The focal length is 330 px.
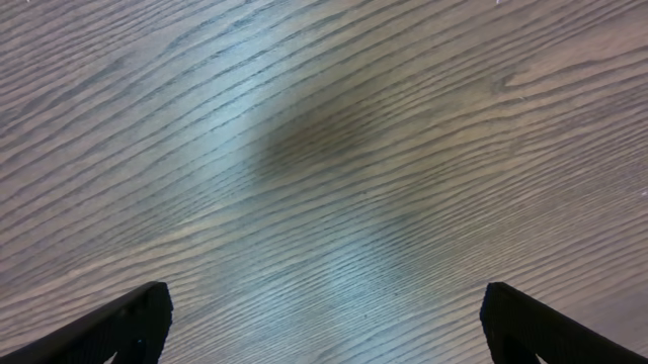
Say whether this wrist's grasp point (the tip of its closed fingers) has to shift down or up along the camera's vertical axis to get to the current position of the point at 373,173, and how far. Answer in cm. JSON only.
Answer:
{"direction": "up", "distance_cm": 4.0}

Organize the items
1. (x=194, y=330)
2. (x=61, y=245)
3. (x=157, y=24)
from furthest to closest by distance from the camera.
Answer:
(x=194, y=330) → (x=61, y=245) → (x=157, y=24)

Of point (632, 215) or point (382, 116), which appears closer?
point (382, 116)

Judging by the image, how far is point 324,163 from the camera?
0.808 ft

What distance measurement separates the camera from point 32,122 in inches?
8.65

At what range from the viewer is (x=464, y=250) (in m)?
0.280

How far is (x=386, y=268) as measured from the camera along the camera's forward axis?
278 mm

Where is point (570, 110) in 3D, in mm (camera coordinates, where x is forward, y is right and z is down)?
(252, 193, -54)

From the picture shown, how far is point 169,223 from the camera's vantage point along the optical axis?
24.9 centimetres

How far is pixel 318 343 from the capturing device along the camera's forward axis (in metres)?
0.293

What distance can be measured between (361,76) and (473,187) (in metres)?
0.127

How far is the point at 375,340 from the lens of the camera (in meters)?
0.299

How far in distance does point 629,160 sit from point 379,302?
0.787 ft

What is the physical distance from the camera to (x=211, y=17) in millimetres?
212

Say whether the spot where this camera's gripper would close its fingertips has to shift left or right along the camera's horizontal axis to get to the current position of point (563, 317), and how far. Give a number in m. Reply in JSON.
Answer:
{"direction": "right", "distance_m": 0.052}

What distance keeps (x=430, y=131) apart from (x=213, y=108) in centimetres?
15.9

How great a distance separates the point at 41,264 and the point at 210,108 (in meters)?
0.180

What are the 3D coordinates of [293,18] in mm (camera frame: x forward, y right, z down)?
(216, -18, -107)

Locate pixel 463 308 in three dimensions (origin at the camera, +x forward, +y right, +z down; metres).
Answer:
(0.298, 0.130, 0.117)

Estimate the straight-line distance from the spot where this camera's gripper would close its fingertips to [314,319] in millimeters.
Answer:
209

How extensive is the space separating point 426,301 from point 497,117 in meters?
0.167

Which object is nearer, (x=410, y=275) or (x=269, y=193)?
(x=269, y=193)

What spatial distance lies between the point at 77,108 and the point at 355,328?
0.276m

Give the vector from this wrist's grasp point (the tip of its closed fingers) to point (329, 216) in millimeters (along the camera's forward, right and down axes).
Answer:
(164, 7, -6)

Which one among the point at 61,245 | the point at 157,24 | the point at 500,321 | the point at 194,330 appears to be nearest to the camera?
the point at 500,321

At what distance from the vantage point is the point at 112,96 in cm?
22.0

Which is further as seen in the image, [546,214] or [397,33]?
[546,214]
